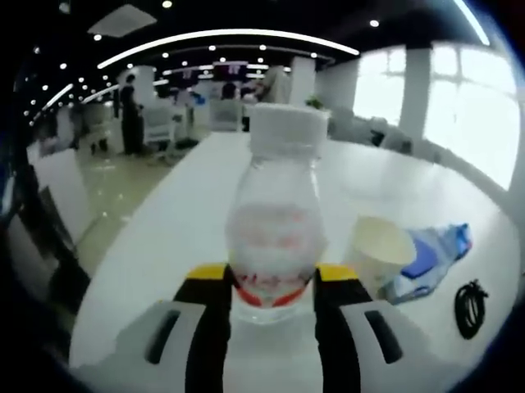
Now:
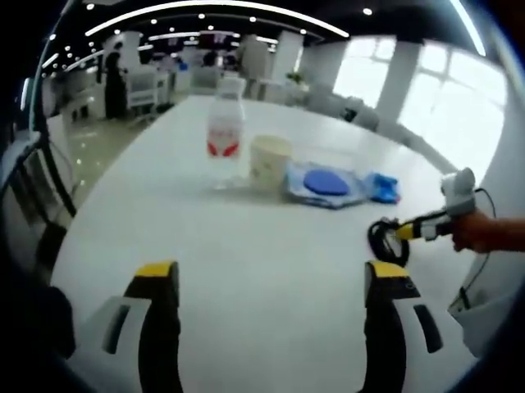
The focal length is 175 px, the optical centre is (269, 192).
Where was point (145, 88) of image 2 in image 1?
[161, 123]
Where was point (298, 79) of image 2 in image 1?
[317, 105]
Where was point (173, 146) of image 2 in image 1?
[199, 218]
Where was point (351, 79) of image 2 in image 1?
[370, 99]
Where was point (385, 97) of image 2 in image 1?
[406, 112]
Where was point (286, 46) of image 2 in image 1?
[300, 72]
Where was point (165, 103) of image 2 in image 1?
[184, 139]
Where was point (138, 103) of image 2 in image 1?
[155, 139]
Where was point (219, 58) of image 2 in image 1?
[237, 90]
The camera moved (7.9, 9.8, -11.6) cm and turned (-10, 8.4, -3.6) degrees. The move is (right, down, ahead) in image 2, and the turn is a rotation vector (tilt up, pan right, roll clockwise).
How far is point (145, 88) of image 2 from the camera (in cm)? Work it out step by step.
Match in image 1: (161, 123)
Lens distortion: too large to triangulate
Depth ≈ 171.8 cm
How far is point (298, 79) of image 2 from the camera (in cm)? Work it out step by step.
Match in image 1: (317, 105)
Lens distortion: too large to triangulate
Depth ≈ 289.5 cm
